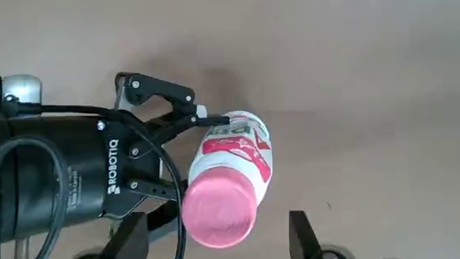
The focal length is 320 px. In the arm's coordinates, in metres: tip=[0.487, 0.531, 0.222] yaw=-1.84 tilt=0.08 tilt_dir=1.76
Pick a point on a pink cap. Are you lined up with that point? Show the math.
Pink cap: pixel (218, 208)
Spot straight below the gripper: (223, 208)
Offset right in the picture ≈ -0.002 m
Offset up in the picture ≈ 0.000 m
Picture right, in the arm's axes = (cos(yaw), sin(yaw)) = (cos(-1.84), sin(-1.84)) = (-0.266, -0.964)
Picture up, in the arm's axes = (-sin(yaw), cos(yaw)) = (0.964, -0.266)
Move = offset right × picture right + offset up × picture up = -0.002 × (-0.266, -0.964) + 0.000 × (0.964, -0.266) = (0.001, 0.002) m
Target = tip + move = (0.487, 0.531) + (0.001, 0.002) = (0.488, 0.533) m
Length of the move = √(0.001² + 0.002²) = 0.002 m
Lined up (within 0.02 m)? 0.002 < 0.02, so yes
